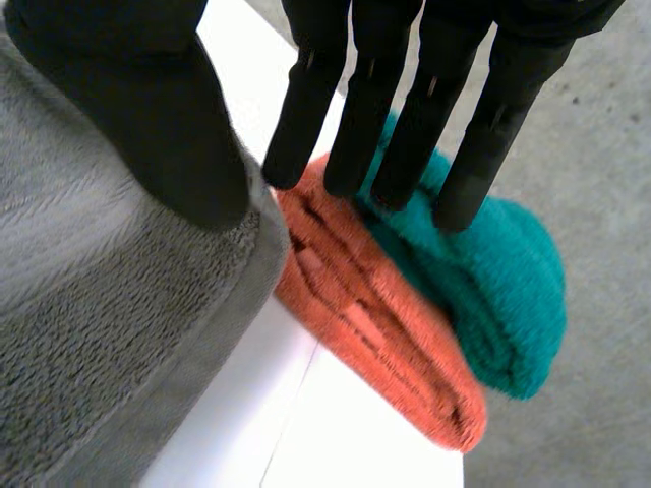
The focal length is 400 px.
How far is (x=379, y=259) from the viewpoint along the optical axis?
0.748 feet

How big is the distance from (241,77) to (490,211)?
295 mm

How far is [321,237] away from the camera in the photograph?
0.768ft

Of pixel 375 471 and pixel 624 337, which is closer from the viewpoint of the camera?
pixel 375 471

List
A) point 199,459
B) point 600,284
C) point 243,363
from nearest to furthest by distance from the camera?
point 199,459
point 243,363
point 600,284

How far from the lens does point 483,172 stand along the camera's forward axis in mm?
127

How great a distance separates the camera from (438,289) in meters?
0.231

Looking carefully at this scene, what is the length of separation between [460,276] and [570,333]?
0.609 meters

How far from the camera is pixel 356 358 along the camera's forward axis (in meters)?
0.235

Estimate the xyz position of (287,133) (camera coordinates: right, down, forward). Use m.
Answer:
(-0.012, -0.038, 0.141)

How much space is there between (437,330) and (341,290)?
5.9 centimetres

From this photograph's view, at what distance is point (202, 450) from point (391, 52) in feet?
0.536

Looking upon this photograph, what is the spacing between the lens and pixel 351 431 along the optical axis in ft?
0.698

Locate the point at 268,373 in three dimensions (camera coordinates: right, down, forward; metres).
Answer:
(-0.027, 0.067, 0.201)

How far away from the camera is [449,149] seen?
59.0cm

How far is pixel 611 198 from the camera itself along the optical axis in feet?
1.842

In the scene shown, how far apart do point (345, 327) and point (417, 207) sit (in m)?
0.084

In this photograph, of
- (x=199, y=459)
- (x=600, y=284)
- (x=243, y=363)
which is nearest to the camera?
(x=199, y=459)

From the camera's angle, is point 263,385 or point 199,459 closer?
point 199,459

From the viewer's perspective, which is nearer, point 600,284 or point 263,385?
point 263,385

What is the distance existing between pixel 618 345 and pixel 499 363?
2.035ft

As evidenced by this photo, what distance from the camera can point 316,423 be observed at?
0.661ft

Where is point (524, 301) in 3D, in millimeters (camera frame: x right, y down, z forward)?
(99, 30, 194)
